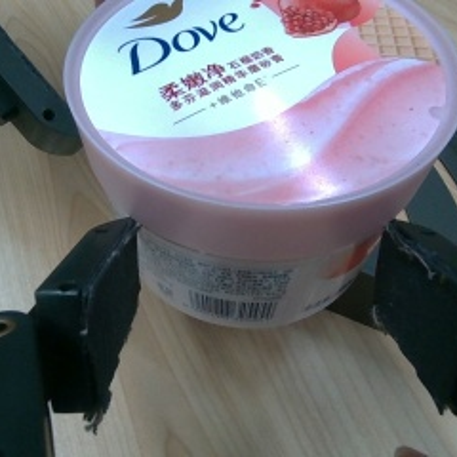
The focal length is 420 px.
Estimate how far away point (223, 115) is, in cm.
7.8
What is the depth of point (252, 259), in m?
0.078
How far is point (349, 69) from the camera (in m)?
0.083
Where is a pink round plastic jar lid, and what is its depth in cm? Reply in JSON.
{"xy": [265, 109], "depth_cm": 7.8}
